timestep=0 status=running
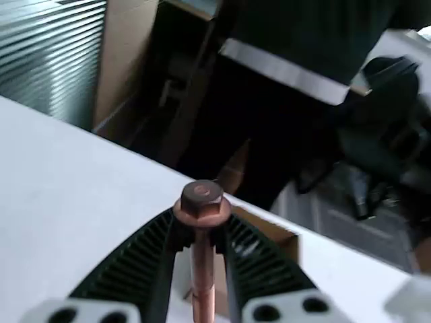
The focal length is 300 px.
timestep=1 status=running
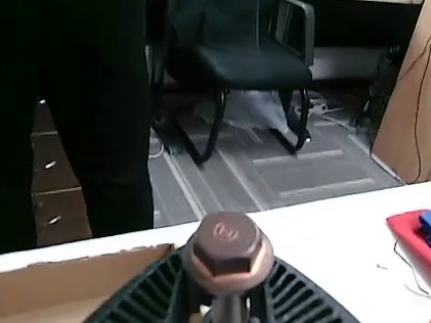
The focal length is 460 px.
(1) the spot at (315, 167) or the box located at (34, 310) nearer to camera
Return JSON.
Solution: {"result": "box located at (34, 310)"}
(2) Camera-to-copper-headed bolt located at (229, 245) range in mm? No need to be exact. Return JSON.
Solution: {"result_mm": 112}
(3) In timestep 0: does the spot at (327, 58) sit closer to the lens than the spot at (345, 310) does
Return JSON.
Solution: {"result": false}
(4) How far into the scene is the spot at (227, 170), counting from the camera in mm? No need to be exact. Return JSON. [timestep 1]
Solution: {"result_mm": 1732}
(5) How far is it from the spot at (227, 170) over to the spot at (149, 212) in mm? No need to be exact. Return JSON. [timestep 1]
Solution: {"result_mm": 733}
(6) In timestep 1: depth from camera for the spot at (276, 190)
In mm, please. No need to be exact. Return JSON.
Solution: {"result_mm": 1665}
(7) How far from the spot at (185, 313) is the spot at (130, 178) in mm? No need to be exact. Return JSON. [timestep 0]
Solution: {"result_mm": 240}
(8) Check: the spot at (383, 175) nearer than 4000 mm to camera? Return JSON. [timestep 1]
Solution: {"result": true}
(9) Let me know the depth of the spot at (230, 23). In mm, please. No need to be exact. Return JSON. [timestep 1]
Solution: {"result_mm": 1769}
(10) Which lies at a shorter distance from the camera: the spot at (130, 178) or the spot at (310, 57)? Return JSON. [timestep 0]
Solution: {"result": "spot at (130, 178)"}
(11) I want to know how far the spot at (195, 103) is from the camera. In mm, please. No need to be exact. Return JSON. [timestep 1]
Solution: {"result_mm": 2108}
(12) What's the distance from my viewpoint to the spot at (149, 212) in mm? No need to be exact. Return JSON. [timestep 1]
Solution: {"result_mm": 1029}
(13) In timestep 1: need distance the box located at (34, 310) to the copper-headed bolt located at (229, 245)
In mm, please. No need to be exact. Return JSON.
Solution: {"result_mm": 341}
